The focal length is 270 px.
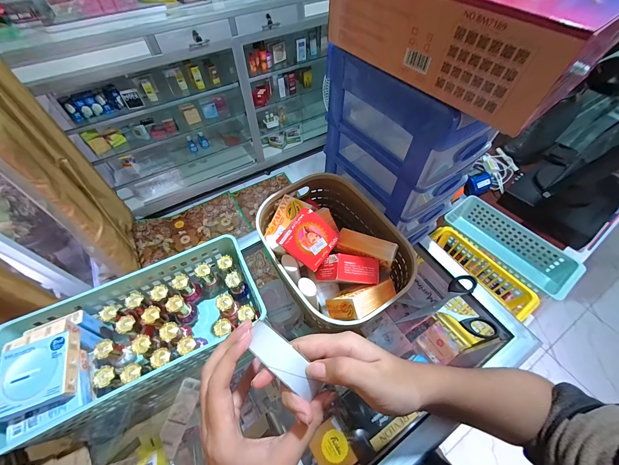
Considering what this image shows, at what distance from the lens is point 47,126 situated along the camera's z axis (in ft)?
3.479

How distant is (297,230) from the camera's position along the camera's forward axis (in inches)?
12.55

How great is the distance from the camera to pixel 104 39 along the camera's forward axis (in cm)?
106.6

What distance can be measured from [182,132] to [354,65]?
1468mm

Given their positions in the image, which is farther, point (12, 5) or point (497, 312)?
point (12, 5)

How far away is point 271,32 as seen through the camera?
4.419 ft

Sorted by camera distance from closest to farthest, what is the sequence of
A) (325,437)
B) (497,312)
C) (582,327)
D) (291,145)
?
(497,312)
(325,437)
(582,327)
(291,145)

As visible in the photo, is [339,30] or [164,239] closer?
[339,30]

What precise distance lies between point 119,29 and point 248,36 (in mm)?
537

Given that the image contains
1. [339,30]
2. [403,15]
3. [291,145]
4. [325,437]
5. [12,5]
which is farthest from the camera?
[291,145]

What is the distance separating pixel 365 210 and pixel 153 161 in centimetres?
171.0

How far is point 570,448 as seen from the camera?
0.788 feet

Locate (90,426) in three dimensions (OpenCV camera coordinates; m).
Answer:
(-0.406, 0.361, 0.493)

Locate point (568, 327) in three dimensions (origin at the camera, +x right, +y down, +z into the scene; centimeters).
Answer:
(131.7, 48.0, 134.9)

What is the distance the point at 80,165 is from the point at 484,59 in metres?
1.587

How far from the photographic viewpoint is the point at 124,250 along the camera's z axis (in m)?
1.365

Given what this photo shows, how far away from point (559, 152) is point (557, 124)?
91 mm

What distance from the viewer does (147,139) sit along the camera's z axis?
1420mm

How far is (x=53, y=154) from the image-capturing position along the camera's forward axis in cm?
107.5

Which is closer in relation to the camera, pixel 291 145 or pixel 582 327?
pixel 582 327

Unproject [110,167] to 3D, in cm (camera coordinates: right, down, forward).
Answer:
(-126.8, -41.6, 169.1)

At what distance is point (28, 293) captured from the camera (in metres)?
0.634

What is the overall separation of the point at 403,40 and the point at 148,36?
133.2 centimetres
